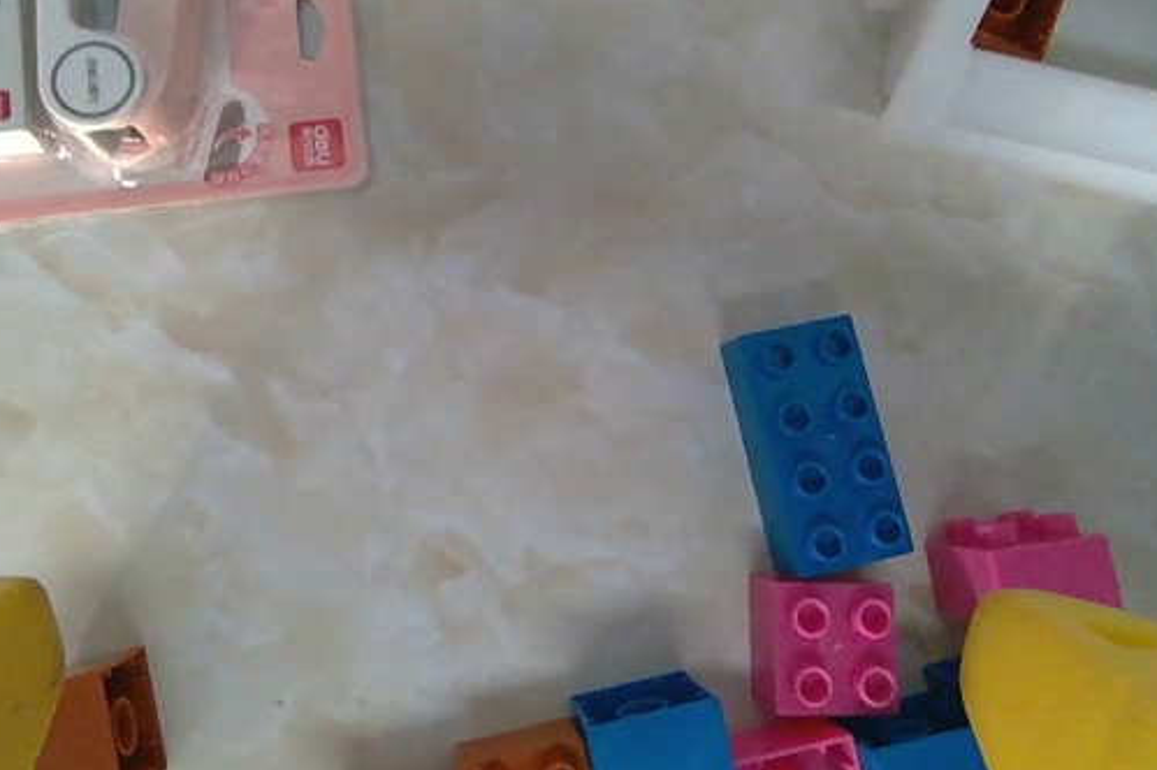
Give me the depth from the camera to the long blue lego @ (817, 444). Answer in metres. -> I'd say 0.235 m.
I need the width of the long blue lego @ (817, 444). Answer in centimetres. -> Around 3.5 cm, I'd say.
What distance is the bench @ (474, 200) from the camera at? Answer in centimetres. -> Estimated at 26.3 cm.
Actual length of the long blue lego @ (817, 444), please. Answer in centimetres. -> About 6.4 cm, I think.
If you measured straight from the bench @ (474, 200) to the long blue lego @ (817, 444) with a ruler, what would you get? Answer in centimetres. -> 11.5 cm or so.
